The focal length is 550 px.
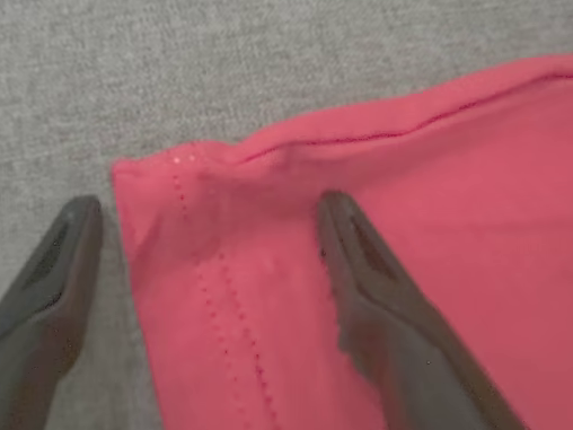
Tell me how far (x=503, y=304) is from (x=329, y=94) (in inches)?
1.92

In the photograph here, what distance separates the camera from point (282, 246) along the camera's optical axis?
101 mm

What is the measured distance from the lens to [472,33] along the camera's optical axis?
11.7 cm

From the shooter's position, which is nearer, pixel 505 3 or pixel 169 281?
pixel 169 281

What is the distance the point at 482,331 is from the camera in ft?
0.331

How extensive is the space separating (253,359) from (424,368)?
0.099 ft

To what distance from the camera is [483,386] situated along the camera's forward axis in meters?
0.073

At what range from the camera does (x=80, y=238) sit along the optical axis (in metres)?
0.086

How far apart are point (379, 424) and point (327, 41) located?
7.1 cm

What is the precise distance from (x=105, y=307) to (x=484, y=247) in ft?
0.224

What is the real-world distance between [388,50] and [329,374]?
0.064 meters

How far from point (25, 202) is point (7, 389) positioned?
4.2 centimetres

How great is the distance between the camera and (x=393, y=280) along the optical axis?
0.285 ft

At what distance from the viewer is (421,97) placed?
0.364 ft

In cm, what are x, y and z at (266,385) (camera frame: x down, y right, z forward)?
(2.8, -0.4, 9.3)

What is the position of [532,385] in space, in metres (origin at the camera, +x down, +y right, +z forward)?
(0.028, 0.040, 0.100)

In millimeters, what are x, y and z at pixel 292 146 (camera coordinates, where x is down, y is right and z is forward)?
(-13, 1, 103)

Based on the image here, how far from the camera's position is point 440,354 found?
0.249 feet

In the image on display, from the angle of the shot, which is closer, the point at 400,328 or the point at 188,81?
the point at 400,328

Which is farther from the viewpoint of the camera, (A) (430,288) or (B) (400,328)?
(A) (430,288)

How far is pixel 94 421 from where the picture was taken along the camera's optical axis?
8.9cm
